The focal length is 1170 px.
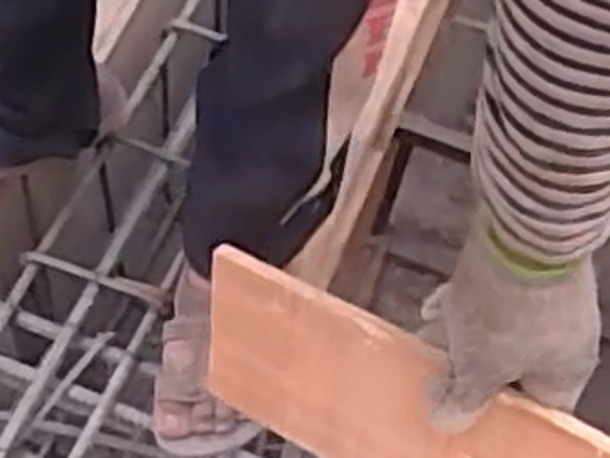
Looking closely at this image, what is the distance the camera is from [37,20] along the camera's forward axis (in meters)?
0.931

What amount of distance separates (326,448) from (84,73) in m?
0.465

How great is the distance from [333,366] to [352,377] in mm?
12

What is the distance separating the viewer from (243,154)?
89.0 centimetres

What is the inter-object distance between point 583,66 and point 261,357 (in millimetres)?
325

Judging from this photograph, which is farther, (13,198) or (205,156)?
(13,198)

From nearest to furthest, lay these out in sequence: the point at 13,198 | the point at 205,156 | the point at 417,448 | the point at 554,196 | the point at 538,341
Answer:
1. the point at 554,196
2. the point at 538,341
3. the point at 417,448
4. the point at 205,156
5. the point at 13,198

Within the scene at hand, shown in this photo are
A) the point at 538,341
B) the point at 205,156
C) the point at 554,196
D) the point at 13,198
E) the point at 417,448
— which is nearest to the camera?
the point at 554,196

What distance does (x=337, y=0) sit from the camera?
0.689 m

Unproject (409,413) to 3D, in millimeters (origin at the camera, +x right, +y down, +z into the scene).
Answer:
(59, 104, 661)

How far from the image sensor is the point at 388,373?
2.146 ft

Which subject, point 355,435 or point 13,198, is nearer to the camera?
point 355,435

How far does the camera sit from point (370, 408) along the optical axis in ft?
2.224

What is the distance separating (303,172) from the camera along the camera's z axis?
0.839m

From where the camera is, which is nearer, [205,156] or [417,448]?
[417,448]

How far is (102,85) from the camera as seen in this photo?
3.570 ft

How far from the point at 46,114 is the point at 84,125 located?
6.5 centimetres

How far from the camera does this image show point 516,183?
1.635ft

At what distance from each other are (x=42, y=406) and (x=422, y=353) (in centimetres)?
47.5

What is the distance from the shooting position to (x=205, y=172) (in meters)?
0.926

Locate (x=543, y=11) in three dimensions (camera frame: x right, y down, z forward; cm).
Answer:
(9.0, -8.2, 44.7)

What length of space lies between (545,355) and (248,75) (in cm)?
32.8

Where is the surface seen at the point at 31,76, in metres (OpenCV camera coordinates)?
(-0.224, -0.125, 0.957)
